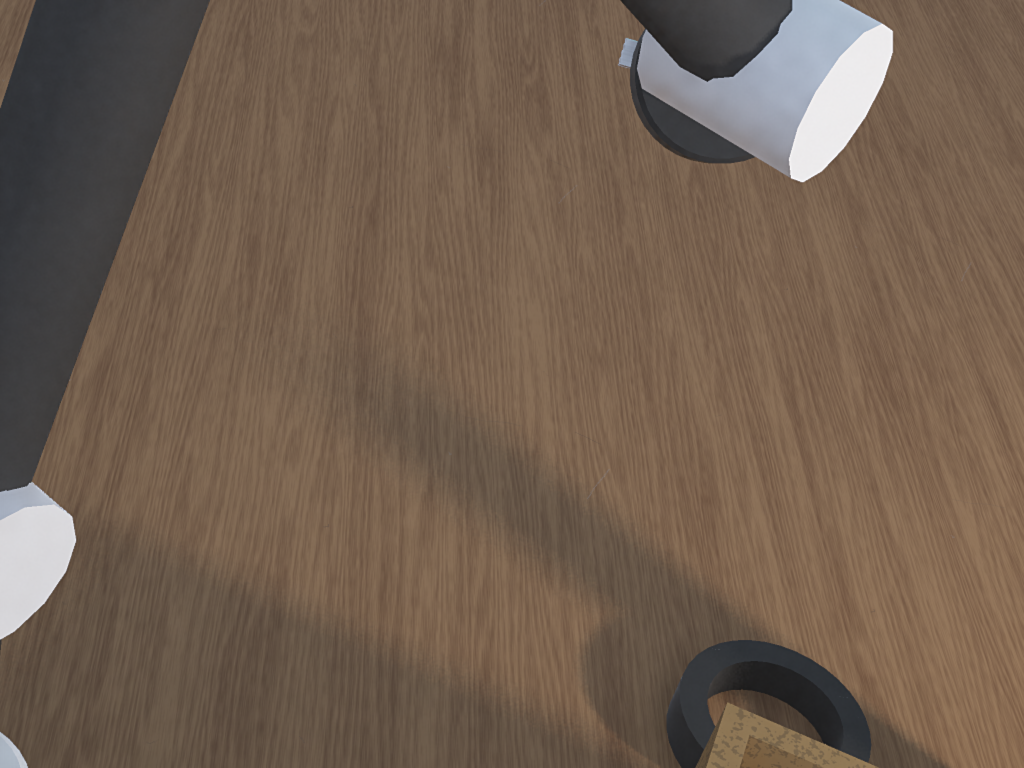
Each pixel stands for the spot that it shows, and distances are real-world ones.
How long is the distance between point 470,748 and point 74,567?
230 mm

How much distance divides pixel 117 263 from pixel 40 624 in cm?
31.8

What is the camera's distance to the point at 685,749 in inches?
35.09

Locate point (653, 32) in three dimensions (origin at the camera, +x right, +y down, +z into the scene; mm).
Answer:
(53, -131, 638)

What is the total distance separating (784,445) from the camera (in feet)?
3.729

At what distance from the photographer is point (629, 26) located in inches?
62.09

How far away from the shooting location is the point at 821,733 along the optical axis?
93.7 centimetres

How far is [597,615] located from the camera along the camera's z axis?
3.180ft

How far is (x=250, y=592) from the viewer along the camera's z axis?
91.8 centimetres

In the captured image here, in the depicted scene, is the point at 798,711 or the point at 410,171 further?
the point at 410,171

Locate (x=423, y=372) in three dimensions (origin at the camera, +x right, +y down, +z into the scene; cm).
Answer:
(-5.7, -0.7, 110.3)

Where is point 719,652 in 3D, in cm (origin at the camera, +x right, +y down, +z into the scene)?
(11.4, 14.7, 93.5)

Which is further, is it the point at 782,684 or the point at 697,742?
the point at 782,684

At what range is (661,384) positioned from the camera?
3.793ft

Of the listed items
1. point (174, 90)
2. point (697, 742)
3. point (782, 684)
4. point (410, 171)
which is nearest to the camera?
point (174, 90)

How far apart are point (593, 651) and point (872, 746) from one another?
0.162 m

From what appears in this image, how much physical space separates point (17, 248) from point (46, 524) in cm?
11.4

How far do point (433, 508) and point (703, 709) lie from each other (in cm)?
20.6

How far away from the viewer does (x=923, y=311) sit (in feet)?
4.307

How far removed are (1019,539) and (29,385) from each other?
732mm

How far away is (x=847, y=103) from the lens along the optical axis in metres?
0.660

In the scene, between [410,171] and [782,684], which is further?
[410,171]

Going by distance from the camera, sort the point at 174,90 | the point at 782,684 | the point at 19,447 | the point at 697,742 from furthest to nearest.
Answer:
the point at 782,684 > the point at 697,742 > the point at 19,447 > the point at 174,90
